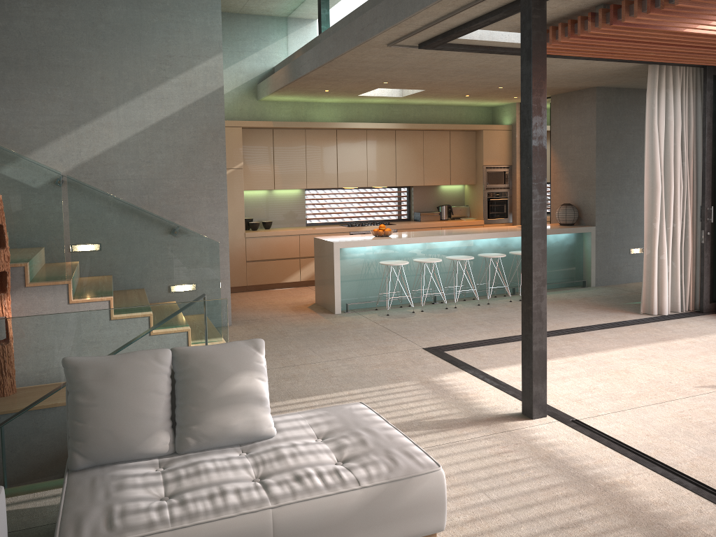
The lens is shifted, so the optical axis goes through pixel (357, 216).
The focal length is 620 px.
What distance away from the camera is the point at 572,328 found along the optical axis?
6722 mm

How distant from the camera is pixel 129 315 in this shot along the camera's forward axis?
11.6ft

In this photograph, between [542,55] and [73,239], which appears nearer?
[542,55]

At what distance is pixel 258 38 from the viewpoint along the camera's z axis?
982cm

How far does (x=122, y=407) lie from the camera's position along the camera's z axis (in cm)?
284

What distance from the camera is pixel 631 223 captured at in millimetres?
9414

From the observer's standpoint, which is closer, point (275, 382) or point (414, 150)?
point (275, 382)

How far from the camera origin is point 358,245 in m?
7.76

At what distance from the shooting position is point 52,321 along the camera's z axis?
338cm

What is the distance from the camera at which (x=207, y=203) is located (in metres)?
7.04

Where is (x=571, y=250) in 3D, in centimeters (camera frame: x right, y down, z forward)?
(319, 51, 922)

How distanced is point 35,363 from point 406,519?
2142 millimetres

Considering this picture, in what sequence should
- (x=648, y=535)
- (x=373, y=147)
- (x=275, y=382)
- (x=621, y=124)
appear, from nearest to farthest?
(x=648, y=535) → (x=275, y=382) → (x=621, y=124) → (x=373, y=147)

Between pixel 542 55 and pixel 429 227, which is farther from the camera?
pixel 429 227

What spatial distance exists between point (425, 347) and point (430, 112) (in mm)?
5860

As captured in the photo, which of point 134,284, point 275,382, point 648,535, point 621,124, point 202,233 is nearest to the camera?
point 648,535

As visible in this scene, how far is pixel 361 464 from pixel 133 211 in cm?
358

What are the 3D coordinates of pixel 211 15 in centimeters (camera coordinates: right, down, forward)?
(-165, -227, 696)

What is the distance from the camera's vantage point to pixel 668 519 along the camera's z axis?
3002 mm

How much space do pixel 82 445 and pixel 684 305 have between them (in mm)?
6996

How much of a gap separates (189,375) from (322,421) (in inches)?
30.4

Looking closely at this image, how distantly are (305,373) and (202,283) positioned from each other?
1.29 meters

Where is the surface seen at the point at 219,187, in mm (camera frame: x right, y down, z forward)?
(-1591, -339, 7082)
